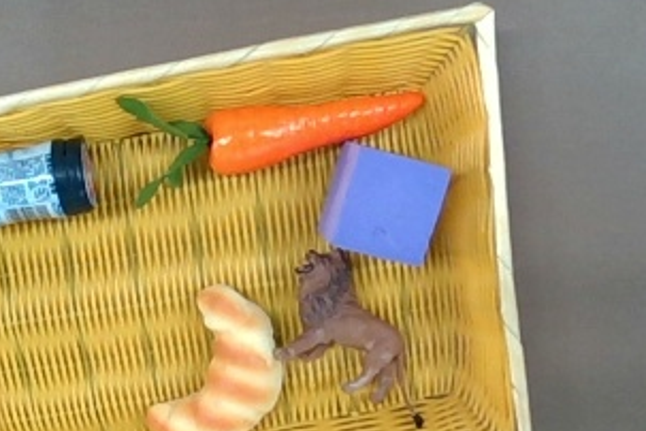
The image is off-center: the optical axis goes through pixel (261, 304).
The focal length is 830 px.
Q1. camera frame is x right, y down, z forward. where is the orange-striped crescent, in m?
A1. (-0.024, 0.045, 0.548)

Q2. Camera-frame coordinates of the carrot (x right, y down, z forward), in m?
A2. (0.017, -0.108, 0.514)

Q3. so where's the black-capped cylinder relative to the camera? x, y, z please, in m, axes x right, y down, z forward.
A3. (-0.144, -0.074, 0.499)

